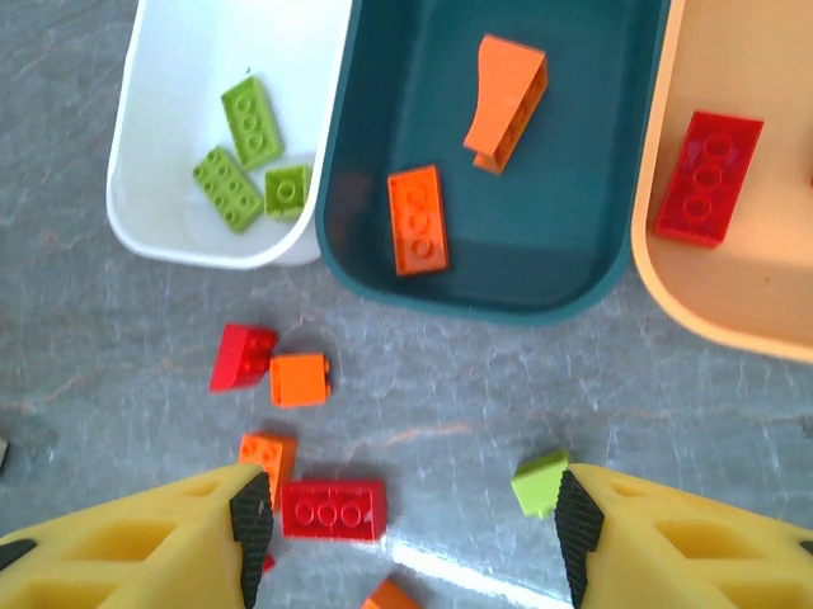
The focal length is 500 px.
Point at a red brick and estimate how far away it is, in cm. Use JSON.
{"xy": [709, 176], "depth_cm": 24.8}
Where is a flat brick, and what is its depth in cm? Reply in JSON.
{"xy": [418, 220], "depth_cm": 31.1}
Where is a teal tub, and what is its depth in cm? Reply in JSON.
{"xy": [572, 190], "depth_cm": 29.1}
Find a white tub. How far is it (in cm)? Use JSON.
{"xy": [178, 76], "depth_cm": 36.3}
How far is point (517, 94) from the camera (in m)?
0.27
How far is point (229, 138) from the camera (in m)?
0.38
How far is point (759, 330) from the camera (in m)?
0.25
